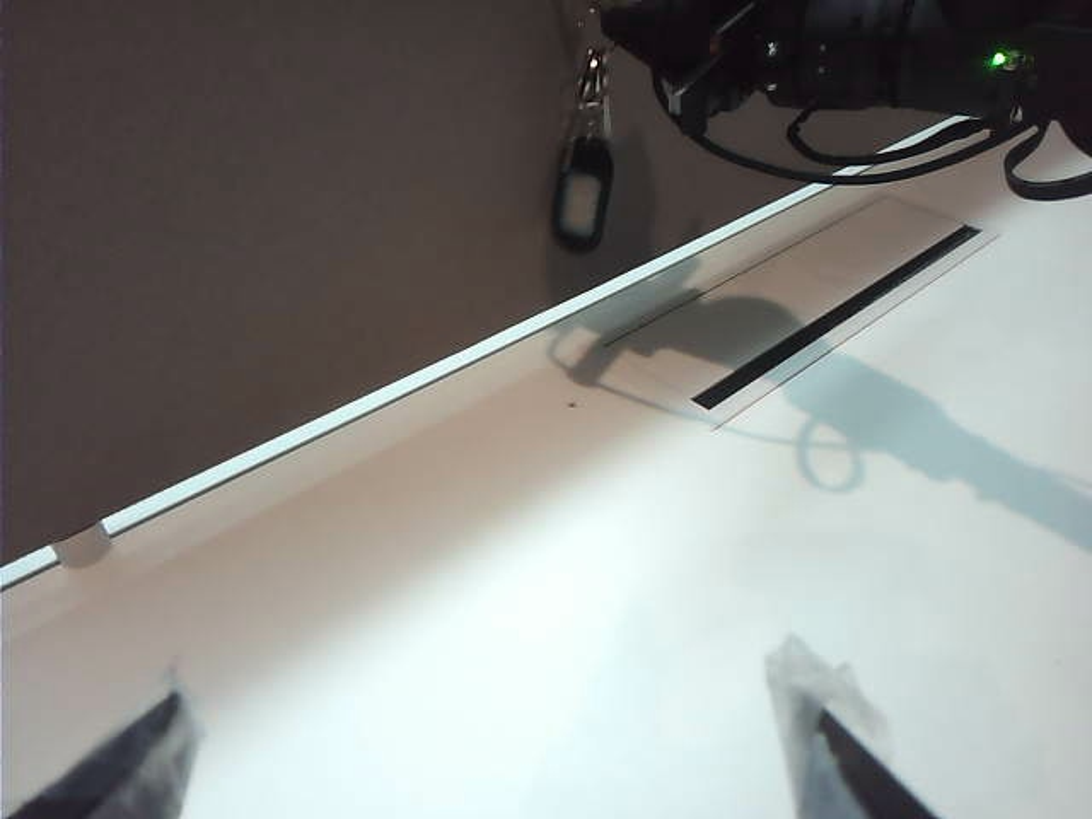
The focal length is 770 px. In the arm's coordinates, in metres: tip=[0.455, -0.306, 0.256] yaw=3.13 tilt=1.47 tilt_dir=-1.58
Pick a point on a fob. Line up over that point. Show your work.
Fob: at (582, 191)
Going straight down, the gripper lands: below the picture
Gap right in the picture ≈ 0.016 m
Gap up in the picture ≈ 0.423 m
Picture right, in the arm's axes = (cos(yaw), sin(yaw)) = (cos(3.13), sin(3.13)) = (-1.000, 0.012)
Picture up, in the arm's axes = (-sin(yaw), cos(yaw)) = (-0.012, -1.000)
Move = gap right × picture right + gap up × picture up = 0.016 × (-1.000, 0.012) + 0.423 × (-0.012, -1.000) = (-0.021, -0.423) m
Target = tip + move = (0.455, -0.306) + (-0.021, -0.423) = (0.434, -0.729) m
Length of the move = √((-0.021)² + (-0.423)²) = 0.424 m
Lined up to begin with (within 0.02 m)? 0.424 ≥ 0.02, so no
